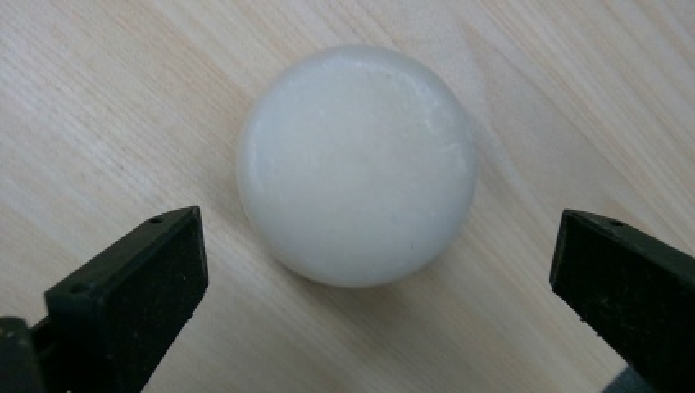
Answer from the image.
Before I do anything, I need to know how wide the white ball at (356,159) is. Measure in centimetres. About 6.4 cm.
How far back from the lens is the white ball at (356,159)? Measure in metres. About 0.091 m.
